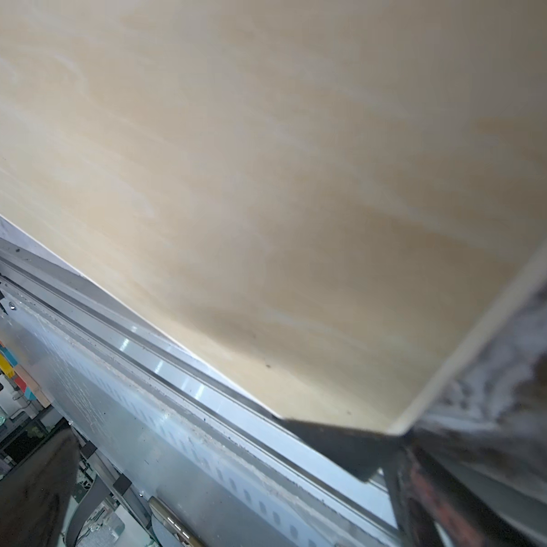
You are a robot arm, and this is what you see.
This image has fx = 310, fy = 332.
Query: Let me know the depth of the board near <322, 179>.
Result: Around 55 mm
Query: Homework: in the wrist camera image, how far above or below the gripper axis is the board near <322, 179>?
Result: 77 mm up
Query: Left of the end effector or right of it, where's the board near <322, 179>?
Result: Right
